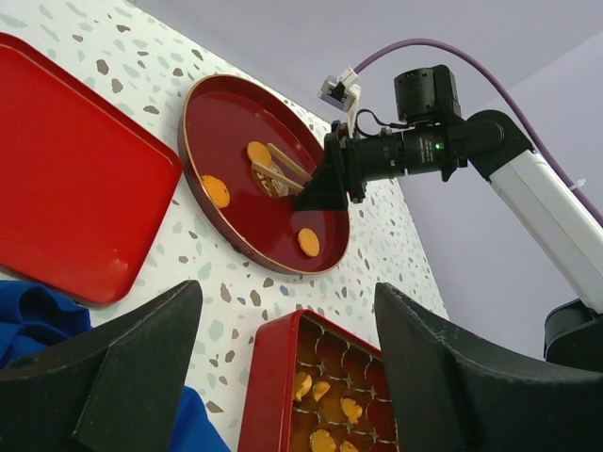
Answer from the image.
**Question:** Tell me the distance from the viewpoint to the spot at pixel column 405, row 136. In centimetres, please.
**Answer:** Approx. 44.0cm.

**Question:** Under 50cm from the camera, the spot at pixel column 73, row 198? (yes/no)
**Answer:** Yes.

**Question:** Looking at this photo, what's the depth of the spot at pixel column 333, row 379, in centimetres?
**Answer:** Approx. 37.3cm.

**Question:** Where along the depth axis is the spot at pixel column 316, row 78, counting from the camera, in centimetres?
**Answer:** Approx. 68.9cm.

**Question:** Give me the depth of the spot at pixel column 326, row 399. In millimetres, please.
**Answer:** Approx. 359mm.

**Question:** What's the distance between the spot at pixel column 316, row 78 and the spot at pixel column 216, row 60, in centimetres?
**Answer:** Approx. 21.2cm.

